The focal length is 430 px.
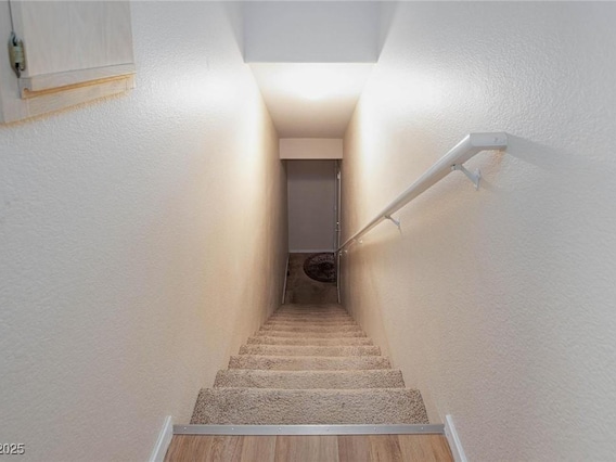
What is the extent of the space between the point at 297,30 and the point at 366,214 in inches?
55.7

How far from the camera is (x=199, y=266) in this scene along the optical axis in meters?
1.68

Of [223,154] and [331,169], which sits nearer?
[223,154]

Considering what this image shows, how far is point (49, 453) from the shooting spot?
0.77 metres

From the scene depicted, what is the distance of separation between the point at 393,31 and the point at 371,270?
1523mm

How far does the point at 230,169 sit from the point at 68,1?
158cm

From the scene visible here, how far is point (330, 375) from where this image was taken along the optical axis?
6.45 ft

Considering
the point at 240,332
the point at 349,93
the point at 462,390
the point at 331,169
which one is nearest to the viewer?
the point at 462,390

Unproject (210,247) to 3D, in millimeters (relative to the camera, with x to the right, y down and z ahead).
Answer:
(-422, 73, 1879)

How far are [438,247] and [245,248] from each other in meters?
1.71

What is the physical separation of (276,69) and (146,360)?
7.92 feet

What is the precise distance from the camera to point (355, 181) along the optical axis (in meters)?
4.20

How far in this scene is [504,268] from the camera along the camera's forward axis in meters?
0.97

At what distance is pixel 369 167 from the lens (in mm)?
3168

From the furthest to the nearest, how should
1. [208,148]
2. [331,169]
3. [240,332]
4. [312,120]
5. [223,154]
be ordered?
[331,169], [312,120], [240,332], [223,154], [208,148]

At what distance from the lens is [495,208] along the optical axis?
1018 millimetres

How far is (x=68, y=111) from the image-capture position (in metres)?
0.80

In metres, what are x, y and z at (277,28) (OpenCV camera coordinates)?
(-0.21, -1.34, 2.87)

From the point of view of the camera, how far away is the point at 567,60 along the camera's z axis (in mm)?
743

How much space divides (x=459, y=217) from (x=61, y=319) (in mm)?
1028

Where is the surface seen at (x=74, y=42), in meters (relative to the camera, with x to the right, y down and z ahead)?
(-0.43, -0.35, 0.80)

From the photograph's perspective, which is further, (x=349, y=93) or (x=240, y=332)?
(x=349, y=93)
